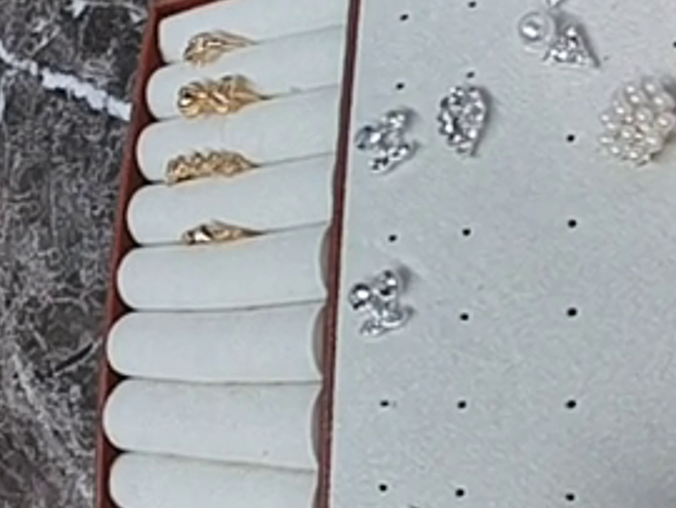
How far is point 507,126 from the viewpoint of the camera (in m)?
0.14

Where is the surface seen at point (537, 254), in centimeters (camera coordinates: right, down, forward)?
(3.2, 0.0, 13.5)

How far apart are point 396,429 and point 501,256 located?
1.34 inches

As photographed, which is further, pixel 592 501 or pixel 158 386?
pixel 158 386

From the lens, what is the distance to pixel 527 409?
0.13 metres

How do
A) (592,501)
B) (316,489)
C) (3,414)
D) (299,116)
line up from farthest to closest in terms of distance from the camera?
(3,414) > (299,116) > (316,489) > (592,501)

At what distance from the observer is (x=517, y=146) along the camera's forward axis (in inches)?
5.56

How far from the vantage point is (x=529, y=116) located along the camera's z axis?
0.14 m

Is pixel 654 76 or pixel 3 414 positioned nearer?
pixel 654 76

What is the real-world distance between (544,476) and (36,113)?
20.1 centimetres

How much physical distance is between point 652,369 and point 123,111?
6.60 inches

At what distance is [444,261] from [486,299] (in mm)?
10

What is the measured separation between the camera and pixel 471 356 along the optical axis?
0.14 metres

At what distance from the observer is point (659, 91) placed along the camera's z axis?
0.407ft

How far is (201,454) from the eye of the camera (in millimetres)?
167

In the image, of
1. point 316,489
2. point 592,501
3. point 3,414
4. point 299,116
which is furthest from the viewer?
point 3,414

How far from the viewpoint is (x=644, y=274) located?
0.12 meters

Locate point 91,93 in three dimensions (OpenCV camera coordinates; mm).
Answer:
(-74, -47, 247)

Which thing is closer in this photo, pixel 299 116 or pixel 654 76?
pixel 654 76

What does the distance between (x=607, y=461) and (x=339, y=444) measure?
48mm

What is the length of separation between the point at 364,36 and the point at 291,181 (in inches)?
1.25

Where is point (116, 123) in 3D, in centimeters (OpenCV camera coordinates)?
(-6.3, -3.6, 23.7)

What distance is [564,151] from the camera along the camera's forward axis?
5.37 inches
